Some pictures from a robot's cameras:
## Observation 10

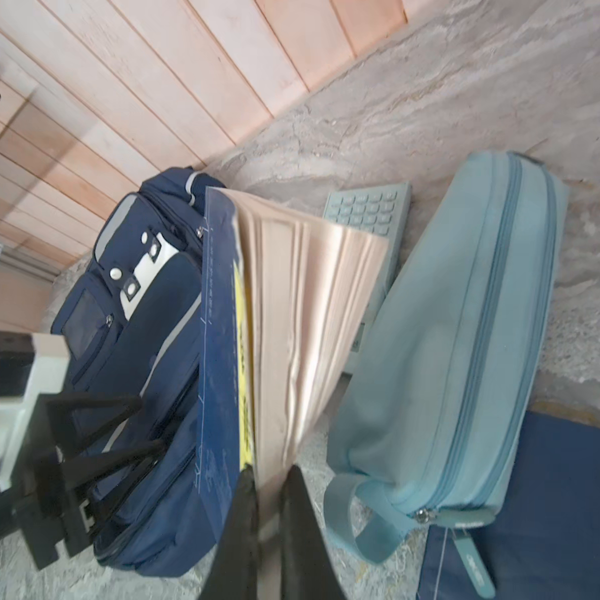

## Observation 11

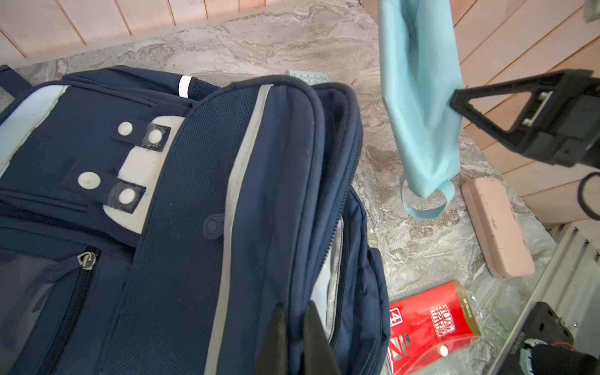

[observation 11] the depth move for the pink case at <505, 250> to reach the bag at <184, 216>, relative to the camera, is closer
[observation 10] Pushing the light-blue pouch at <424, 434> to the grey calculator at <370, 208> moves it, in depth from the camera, farther
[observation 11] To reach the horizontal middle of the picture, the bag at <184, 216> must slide right.
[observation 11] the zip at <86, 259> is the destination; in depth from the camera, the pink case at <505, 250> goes closer
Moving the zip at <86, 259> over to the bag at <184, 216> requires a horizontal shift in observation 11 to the right.
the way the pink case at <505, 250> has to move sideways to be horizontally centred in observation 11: left.
